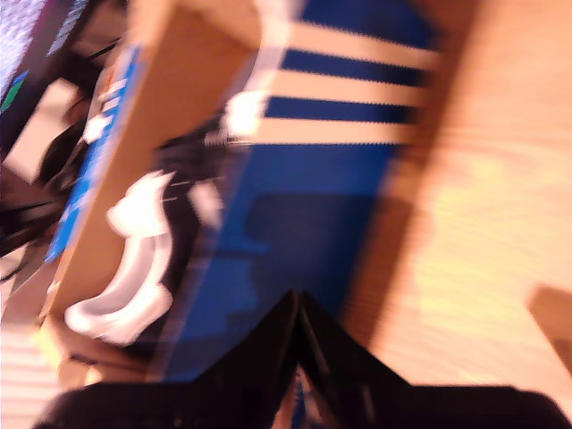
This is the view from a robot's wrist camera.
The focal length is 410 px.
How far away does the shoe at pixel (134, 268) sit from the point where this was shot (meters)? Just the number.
0.318

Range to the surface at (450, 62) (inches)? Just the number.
10.1

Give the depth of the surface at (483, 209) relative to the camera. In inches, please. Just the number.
8.3

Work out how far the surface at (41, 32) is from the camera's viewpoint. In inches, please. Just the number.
25.2

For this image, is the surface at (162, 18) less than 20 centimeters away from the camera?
No.

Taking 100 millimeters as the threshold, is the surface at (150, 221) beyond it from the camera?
Yes.

